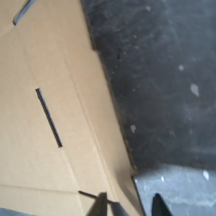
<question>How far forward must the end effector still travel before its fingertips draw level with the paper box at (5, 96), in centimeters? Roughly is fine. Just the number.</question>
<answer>9</answer>
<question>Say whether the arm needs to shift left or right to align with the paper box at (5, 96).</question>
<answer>left</answer>
